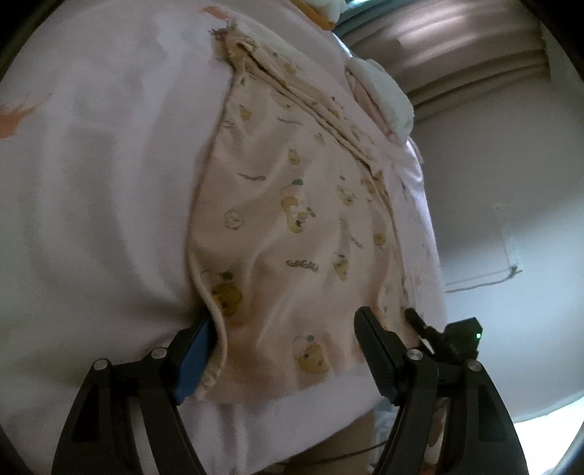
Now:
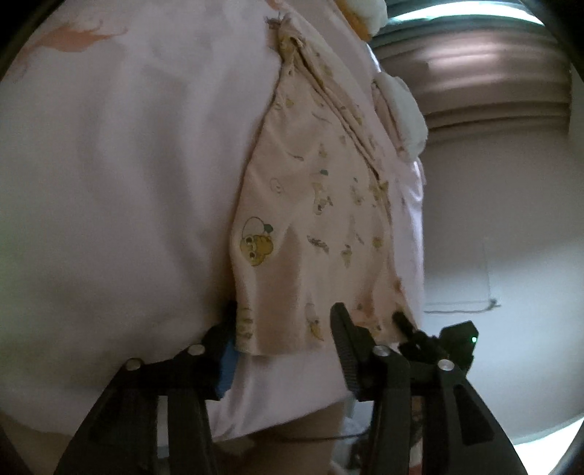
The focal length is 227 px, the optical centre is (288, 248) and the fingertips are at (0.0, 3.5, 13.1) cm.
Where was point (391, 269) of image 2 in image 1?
[399, 263]
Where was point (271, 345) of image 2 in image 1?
[257, 393]
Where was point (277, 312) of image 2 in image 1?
[260, 358]
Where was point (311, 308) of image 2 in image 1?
[301, 342]
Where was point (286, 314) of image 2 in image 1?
[269, 357]
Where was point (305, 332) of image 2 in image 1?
[295, 371]
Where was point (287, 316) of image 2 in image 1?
[270, 360]
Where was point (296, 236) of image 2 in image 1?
[271, 268]
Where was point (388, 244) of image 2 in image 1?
[392, 238]
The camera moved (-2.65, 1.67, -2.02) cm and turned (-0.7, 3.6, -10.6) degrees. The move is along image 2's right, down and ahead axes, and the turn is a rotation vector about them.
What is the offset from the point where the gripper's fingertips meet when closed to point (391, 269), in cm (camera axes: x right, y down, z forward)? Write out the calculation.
In image 1: (399, 263)
Lens distortion: small
With the camera's turn undone = (399, 263) rotated by (0.7, -3.6, 10.6) degrees = (378, 278)
Disparity in x = 378 - 391 = -13 px
Pixels from centre = 378 - 288 = 90 px
Depth = (focal length · move right - pixels from centre · move ahead) / disparity = (227 · (-2.65) - 90 · (-2.02)) / (-13) = (-601.55 - (-181.8)) / (-13) = -419.75 / (-13) = 32.3 cm
Right of the camera ≈ 15.8 cm
Down from the camera ≈ 3.2 cm
Offset = (right, down, depth) - fingertips = (15.8, 3.2, 32.3) - (0.0, 3.5, 13.1) = (15.8, -0.3, 19.2) cm
Would the fingertips close on that exact spot? no
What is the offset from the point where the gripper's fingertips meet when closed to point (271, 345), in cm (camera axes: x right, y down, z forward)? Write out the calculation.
In image 1: (257, 393)
Lens distortion: too large to triangulate
Depth ≈ 11.7 cm
Right of the camera ≈ -1.0 cm
Down from the camera ≈ 5.3 cm
Offset = (right, down, depth) - fingertips = (-1.0, 5.3, 11.7) - (0.0, 3.5, 13.1) = (-1.0, 1.8, -1.4) cm
Would the fingertips close on that exact spot? maybe
